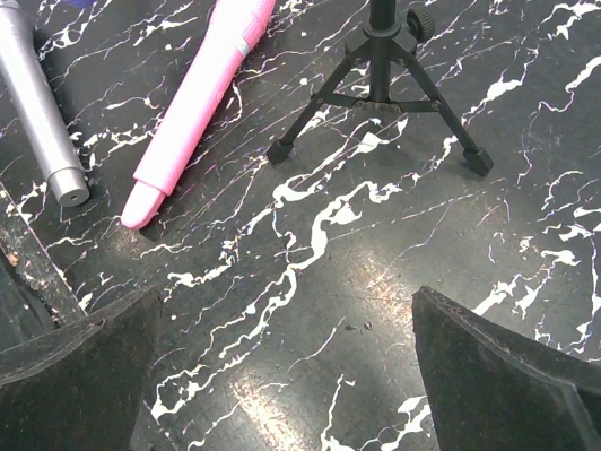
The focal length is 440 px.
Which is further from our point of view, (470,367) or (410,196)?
(410,196)

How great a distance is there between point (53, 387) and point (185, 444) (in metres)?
0.252

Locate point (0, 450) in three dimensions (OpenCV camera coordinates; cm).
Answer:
(-4.6, 3.5, 6.5)

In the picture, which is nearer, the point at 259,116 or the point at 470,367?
the point at 470,367

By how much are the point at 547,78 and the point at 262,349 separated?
29.6 cm

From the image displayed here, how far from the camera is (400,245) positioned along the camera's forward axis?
0.321m

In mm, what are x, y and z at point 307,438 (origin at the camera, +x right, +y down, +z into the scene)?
(5, 141, 289)

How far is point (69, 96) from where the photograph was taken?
1.344 ft

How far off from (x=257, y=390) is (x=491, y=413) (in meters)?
0.236

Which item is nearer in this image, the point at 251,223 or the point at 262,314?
the point at 262,314

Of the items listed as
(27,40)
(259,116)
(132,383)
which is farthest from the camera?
(27,40)

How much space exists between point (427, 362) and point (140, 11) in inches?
17.01

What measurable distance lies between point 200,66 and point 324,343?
236 mm

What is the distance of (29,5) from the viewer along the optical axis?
0.455m

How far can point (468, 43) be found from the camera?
0.364 meters

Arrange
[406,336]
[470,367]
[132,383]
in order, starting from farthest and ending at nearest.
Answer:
1. [406,336]
2. [132,383]
3. [470,367]

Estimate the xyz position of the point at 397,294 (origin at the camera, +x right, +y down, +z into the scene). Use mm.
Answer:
(67, 48, 310)

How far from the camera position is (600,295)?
291 mm

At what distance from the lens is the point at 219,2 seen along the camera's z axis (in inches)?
14.51

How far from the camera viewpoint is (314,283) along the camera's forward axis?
1.054ft

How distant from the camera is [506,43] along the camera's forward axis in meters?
0.359

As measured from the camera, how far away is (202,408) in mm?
305

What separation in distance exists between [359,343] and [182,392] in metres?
0.131
